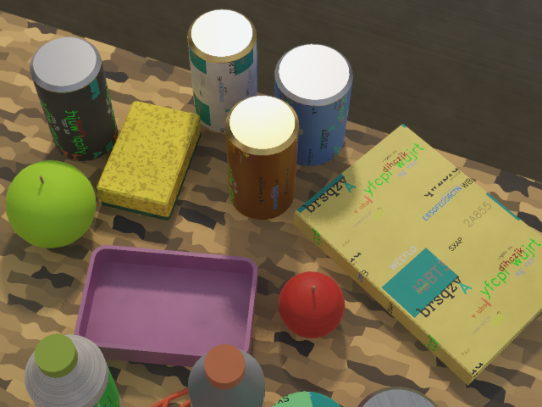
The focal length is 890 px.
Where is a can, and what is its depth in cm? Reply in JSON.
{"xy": [316, 99], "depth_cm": 81.8}
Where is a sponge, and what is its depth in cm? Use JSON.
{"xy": [150, 160], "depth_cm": 87.4}
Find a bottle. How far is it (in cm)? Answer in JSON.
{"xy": [226, 379], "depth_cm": 64.4}
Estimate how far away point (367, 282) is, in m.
0.82
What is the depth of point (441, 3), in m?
1.24
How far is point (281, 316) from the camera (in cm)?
79.4
